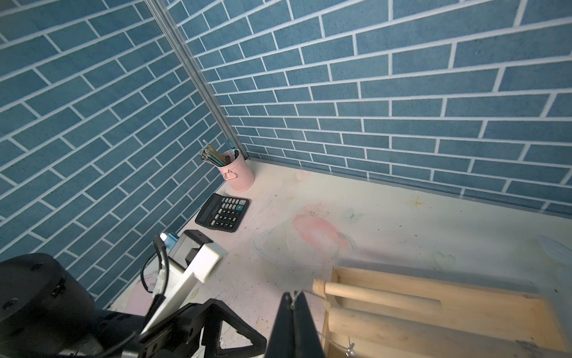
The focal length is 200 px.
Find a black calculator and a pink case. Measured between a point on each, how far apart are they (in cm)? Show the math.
Black calculator: at (221, 213), depth ≈ 65.5 cm
Pink case: at (237, 174), depth ≈ 68.6 cm
Offset across the image ≈ 12.6 cm
Depth offset = 68.6 - 65.5 = 3.1 cm
Straight-line distance = sqrt(offset across the image^2 + depth offset^2) = sqrt(12.6^2 + 3.1^2) = 13.0 cm
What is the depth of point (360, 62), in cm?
40.0
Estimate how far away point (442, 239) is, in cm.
41.1
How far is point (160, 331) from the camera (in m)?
0.185
